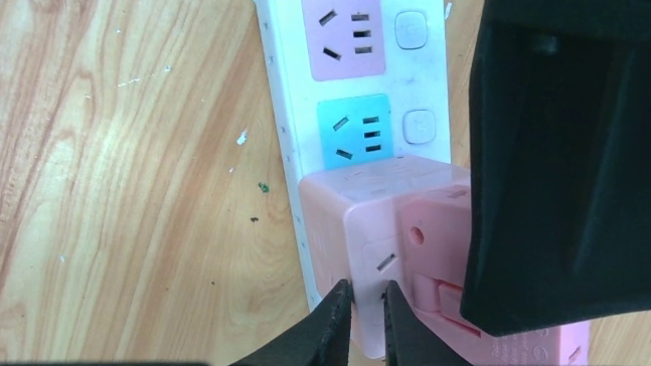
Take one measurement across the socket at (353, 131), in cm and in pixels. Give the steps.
Actual size ≈ 3.2 cm
Opposite edges: (320, 135), (390, 127)
Apparent size = √((390 - 320)² + (135 - 127)²) = 70 px
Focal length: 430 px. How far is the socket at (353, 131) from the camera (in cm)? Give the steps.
Depth = focal length · actual size / apparent size = 430 · 3.2 / 70 = 19.7 cm
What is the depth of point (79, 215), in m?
0.181
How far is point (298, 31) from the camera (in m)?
0.168
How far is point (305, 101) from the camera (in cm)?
17.6
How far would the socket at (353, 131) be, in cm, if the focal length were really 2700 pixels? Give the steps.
Depth = focal length · actual size / apparent size = 2700 · 3.2 / 70 = 123.4 cm
